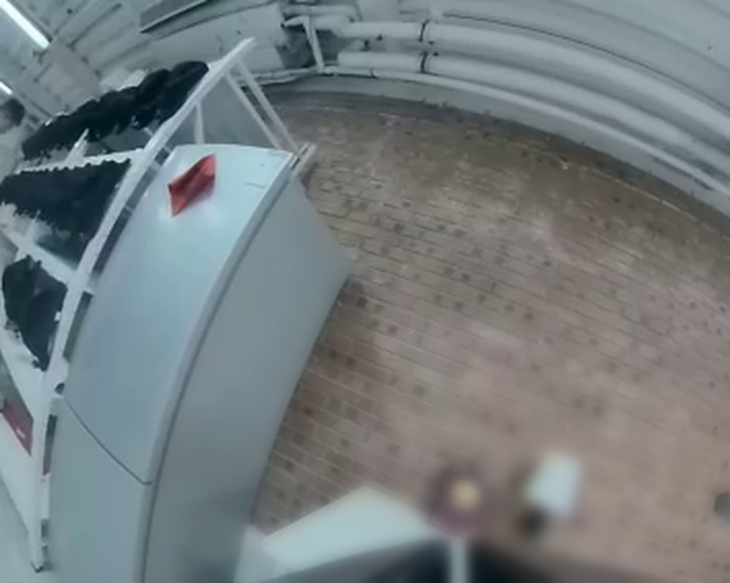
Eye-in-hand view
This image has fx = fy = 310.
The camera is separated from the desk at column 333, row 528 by 617 mm.
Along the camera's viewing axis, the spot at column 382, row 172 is 1506 mm out.
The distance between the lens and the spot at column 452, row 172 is 1394 mm.
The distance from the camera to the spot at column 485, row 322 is 1080 mm.
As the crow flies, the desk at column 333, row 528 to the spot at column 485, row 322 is 845 mm.
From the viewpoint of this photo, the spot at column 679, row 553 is 475 mm away.
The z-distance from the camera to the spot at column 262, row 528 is 1043 mm.
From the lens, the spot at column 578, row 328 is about 959 mm away.
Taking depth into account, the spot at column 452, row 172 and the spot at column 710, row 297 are 1266 mm apart.
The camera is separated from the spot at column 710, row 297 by 816 mm.
